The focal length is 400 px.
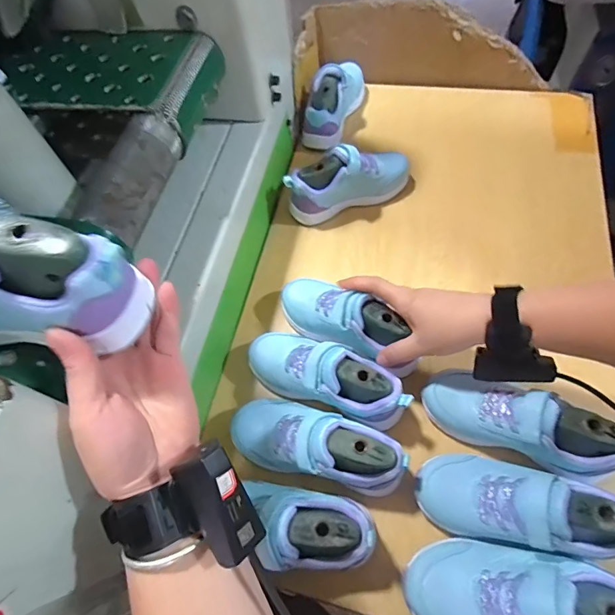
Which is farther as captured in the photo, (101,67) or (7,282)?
(101,67)

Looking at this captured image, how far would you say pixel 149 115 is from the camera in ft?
1.285

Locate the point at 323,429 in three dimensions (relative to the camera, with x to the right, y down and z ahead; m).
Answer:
(0.015, 0.118, 0.389)

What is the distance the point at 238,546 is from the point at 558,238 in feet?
1.898

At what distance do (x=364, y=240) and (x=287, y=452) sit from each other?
0.326m

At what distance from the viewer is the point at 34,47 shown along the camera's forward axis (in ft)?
1.547

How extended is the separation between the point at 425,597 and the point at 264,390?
10.23 inches

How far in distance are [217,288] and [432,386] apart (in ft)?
0.862

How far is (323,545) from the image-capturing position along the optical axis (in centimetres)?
34.7

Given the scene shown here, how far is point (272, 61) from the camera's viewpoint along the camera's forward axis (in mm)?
542

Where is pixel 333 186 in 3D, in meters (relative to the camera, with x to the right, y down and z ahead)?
(0.036, -0.173, 0.582)

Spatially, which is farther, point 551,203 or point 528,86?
point 528,86

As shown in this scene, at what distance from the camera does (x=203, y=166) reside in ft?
1.744

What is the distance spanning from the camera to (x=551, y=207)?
0.603 meters

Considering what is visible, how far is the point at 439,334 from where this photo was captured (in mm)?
405

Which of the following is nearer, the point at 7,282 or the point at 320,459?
the point at 7,282

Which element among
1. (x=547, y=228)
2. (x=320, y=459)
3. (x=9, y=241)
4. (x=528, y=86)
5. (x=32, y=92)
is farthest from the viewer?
(x=528, y=86)

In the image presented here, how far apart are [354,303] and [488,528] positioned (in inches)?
9.66

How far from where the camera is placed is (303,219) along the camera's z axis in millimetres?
611

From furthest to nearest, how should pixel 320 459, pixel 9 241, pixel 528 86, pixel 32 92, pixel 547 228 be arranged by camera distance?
1. pixel 528 86
2. pixel 547 228
3. pixel 32 92
4. pixel 320 459
5. pixel 9 241

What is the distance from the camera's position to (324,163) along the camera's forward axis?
1.860ft

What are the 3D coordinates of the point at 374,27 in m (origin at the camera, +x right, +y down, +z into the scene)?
(0.117, -0.493, 0.722)

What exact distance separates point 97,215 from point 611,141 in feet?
4.771
